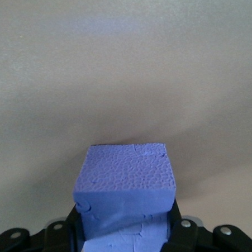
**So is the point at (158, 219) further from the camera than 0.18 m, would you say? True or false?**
false

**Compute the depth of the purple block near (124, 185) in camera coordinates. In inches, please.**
Depth: 5.0 in.

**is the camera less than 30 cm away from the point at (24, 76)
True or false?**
true

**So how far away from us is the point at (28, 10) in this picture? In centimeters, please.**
Somewhere near 14.4 cm.

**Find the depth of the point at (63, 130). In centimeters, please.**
Its depth is about 17.2 cm.

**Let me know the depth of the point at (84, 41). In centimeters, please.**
Maybe 14.9 cm.

